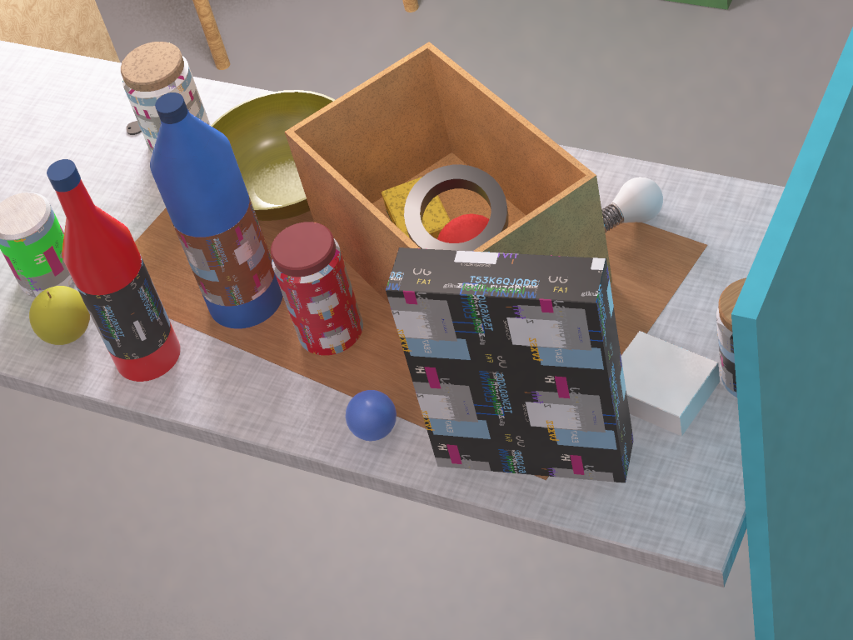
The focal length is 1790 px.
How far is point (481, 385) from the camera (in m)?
1.73
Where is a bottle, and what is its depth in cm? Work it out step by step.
Position in the image: (213, 217)
Edges: (172, 223), (248, 195)
Size in the image = sqrt((248 - 172)^2 + (223 - 195)^2) = 81 px
Physical size: about 8.6 cm
Depth = focal length * physical size / size in the image = 1790 * 8.6 / 81 = 190.0 cm
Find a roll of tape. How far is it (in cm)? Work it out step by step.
Position in the image: (455, 181)
Edges: (405, 204), (507, 210)
Size in the image = sqrt((507 - 405)^2 + (210 - 204)^2) = 102 px
Physical size: about 10.9 cm
Depth = focal length * physical size / size in the image = 1790 * 10.9 / 102 = 191.3 cm
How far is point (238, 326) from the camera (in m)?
2.03
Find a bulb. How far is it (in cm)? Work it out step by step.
Position in the image: (634, 203)
Edges: (625, 182), (636, 222)
Size in the image = sqrt((636 - 625)^2 + (222 - 182)^2) = 41 px
Physical size: about 4.6 cm
Depth = focal length * physical size / size in the image = 1790 * 4.6 / 41 = 200.8 cm
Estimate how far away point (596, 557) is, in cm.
259.3
